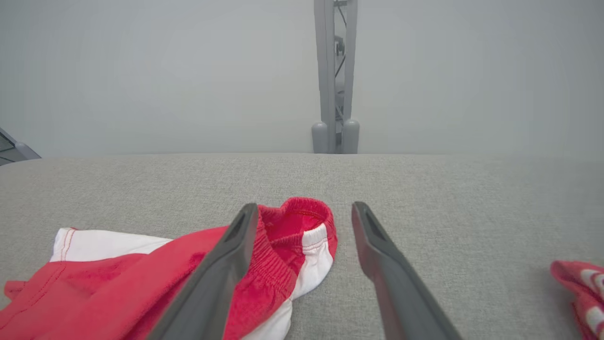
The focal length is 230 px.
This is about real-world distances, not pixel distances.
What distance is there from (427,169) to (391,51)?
11.11 inches

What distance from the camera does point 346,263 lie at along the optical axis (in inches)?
7.63

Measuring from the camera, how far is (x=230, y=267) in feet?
0.252

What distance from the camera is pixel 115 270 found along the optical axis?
18.5 centimetres

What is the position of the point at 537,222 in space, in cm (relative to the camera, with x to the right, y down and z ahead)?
(21.2, 3.0, 20.1)

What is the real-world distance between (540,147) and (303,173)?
0.598m

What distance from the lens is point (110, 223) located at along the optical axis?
0.256 m

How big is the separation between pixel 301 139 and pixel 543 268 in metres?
0.484

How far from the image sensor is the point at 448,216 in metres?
0.217

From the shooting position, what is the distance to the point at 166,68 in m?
0.484

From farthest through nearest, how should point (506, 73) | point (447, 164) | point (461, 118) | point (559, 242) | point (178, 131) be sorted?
point (178, 131), point (461, 118), point (506, 73), point (447, 164), point (559, 242)

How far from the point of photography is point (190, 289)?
0.211 feet

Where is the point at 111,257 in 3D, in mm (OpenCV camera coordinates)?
(-173, 62, 207)

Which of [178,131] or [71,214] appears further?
[178,131]

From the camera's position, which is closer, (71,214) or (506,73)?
(71,214)

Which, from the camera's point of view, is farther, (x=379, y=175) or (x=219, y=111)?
(x=219, y=111)

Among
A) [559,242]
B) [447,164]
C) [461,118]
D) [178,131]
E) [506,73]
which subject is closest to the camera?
[559,242]

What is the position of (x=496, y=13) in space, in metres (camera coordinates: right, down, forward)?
(0.318, -0.286, 0.360)

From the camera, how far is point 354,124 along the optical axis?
53.3cm

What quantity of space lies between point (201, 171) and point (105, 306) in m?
0.201

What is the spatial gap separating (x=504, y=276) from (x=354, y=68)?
0.422m

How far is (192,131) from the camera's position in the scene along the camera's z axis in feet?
1.945

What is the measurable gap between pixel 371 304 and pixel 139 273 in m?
0.157
